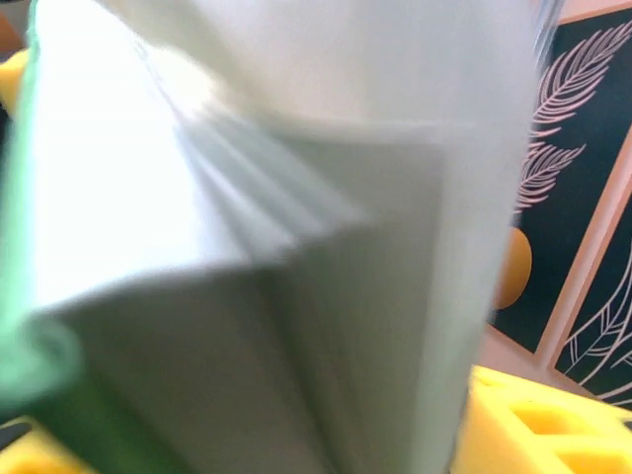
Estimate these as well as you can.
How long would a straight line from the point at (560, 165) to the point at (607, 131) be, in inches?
3.4 inches
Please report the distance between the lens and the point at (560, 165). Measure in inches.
27.8 inches
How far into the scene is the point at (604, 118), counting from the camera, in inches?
25.6 inches
